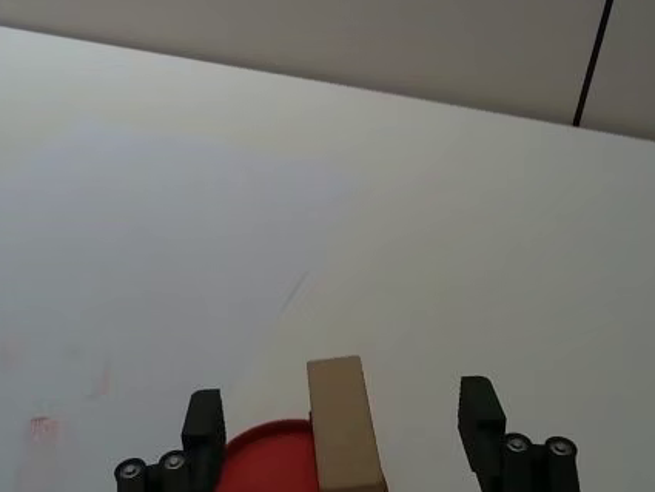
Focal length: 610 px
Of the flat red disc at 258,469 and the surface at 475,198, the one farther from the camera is the surface at 475,198.
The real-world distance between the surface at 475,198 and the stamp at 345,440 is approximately 22.4 cm.
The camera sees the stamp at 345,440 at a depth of 16.5 cm.
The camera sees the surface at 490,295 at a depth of 29.6 cm.
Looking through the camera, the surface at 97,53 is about 51.6 cm away.
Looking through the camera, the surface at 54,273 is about 30.3 cm away.
